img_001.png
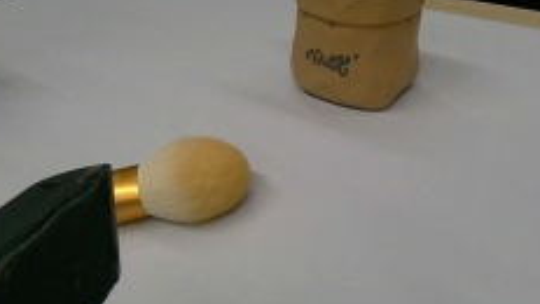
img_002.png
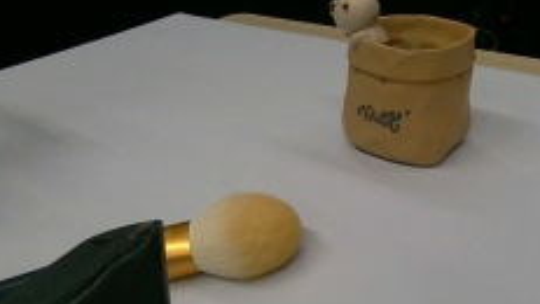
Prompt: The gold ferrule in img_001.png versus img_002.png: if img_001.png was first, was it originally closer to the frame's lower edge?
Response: no

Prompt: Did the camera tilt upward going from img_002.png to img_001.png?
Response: no

